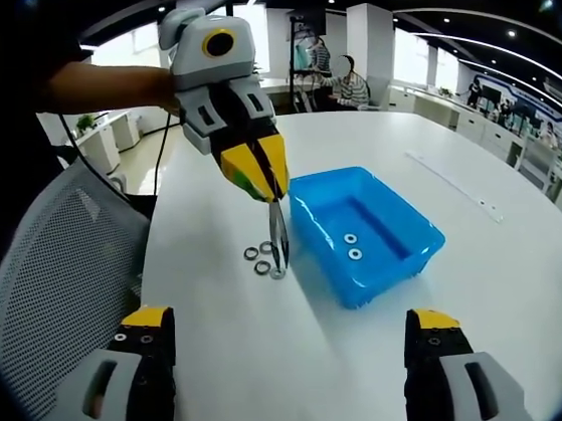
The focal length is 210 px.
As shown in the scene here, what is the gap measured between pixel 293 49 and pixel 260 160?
6.402 ft

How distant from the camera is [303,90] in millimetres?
2063

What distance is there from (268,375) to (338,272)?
10.9 cm

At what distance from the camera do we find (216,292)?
0.203 meters

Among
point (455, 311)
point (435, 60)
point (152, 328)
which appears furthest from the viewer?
point (435, 60)

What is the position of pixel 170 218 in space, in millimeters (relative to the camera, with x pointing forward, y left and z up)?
(304, 175, -12)

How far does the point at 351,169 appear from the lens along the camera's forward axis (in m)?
0.289

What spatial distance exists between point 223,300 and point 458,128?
2.839 m

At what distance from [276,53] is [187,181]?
4278 mm

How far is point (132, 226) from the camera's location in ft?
0.881

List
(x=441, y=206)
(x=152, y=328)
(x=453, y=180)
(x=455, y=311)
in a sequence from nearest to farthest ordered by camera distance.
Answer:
(x=152, y=328)
(x=455, y=311)
(x=441, y=206)
(x=453, y=180)

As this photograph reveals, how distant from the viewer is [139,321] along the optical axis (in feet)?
0.259

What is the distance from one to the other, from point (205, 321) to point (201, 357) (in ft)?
0.125

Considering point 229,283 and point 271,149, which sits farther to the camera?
point 229,283

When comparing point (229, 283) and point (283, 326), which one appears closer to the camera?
point (283, 326)

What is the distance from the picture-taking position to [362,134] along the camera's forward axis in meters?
0.577

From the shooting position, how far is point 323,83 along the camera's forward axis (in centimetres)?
203.2

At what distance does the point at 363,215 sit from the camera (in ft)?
0.923

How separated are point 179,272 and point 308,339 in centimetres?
16.1

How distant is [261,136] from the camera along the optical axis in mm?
158

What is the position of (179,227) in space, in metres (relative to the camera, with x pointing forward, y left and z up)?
(0.287, 0.149, -0.024)

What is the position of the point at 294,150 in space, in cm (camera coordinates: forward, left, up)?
(47.7, -2.9, 13.9)
